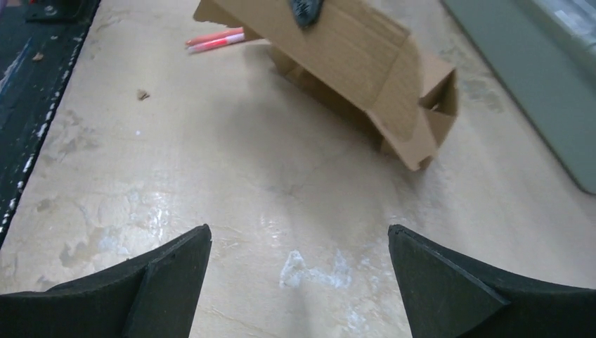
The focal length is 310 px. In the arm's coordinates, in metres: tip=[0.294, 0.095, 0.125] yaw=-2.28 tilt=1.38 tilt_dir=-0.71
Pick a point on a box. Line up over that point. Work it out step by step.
Box: pixel (353, 60)
Where the gripper would land: (295, 283)
Error right in the picture ≈ 0.030 m
Error up in the picture ≈ 0.093 m
Picture right, in the arm's axes = (cos(yaw), sin(yaw)) = (cos(-2.28), sin(-2.28)) = (-0.651, -0.759)
Picture up, in the arm's axes = (-sin(yaw), cos(yaw)) = (0.759, -0.651)
Move = error right × picture right + error up × picture up = 0.030 × (-0.651, -0.759) + 0.093 × (0.759, -0.651) = (0.051, -0.083) m
Target = tip + move = (0.294, 0.095) + (0.051, -0.083) = (0.345, 0.012) m
Length of the move = √(0.051² + (-0.083)²) = 0.097 m
Already lined up (within 0.02 m)? 0.097 ≥ 0.02, so no
